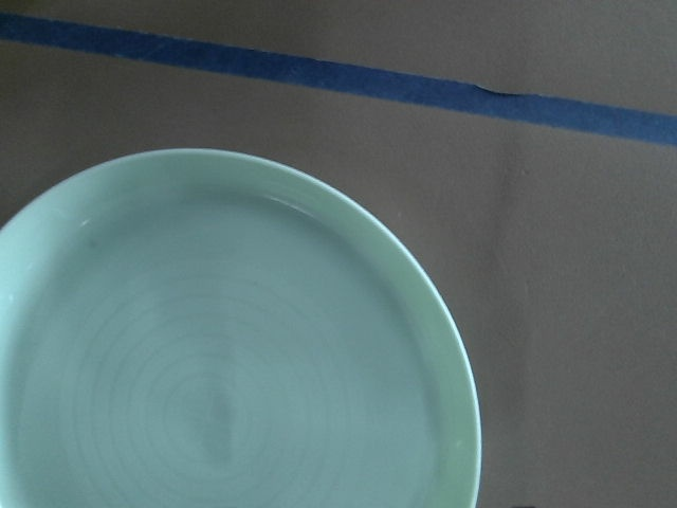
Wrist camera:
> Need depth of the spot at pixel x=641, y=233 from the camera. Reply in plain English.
Around 16.5 centimetres.
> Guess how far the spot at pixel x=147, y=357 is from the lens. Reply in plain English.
That's 17.8 centimetres.
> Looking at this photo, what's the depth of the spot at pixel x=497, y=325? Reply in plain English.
17.1 centimetres.
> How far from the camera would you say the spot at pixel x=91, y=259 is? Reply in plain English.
17.7 centimetres.
